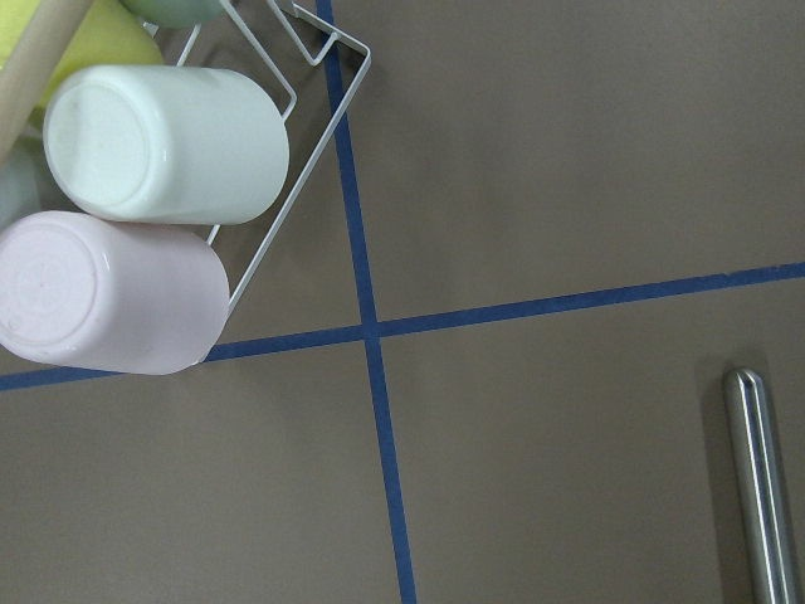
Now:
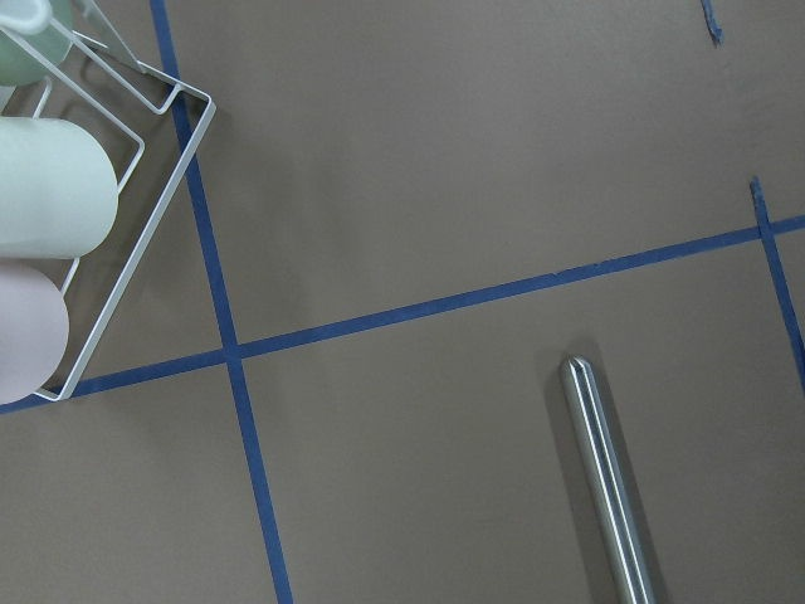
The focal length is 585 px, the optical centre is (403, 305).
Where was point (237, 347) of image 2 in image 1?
[376, 325]
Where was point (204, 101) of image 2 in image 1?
[361, 53]
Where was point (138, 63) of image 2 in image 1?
[293, 5]
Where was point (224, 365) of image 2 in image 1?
[362, 342]
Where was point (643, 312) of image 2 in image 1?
out of view
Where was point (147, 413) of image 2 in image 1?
[280, 385]
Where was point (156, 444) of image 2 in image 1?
[287, 418]
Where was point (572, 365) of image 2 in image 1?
[741, 378]
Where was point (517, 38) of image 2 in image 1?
[715, 0]
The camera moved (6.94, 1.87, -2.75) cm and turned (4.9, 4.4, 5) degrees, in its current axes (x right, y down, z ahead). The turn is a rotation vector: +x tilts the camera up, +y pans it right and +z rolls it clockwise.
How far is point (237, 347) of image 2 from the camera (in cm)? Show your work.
Match in image 1: (376, 325)
Lens distortion: small
Without the rotation = (376, 325) rotated by (-4.9, -4.4, -5) degrees = (334, 380)
Disparity in x = 334 − 237 = 97 px
Pixels from centre = 334 − 403 = -69 px
Depth = (focal length × move right − pixels from centre × move ahead) / disparity = (585 × 6.94 − (-69) × (-2.75)) / 97 = (4059.9 − 189.75) / 97 = 3870.15 / 97 = 39.9 cm
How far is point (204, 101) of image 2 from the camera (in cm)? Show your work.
Match in image 1: (361, 53)
Lens distortion: small
Without the rotation = (361, 53) rotated by (-4.9, -4.4, -5) degrees = (298, 115)
Disparity in x = 298 − 204 = 94 px
Pixels from centre = 298 − 403 = -105 px
Depth = (focal length × move right − pixels from centre × move ahead) / disparity = (585 × 6.94 − (-105) × (-2.75)) / 94 = (4059.9 − 288.75) / 94 = 3771.15 / 94 = 40.1 cm
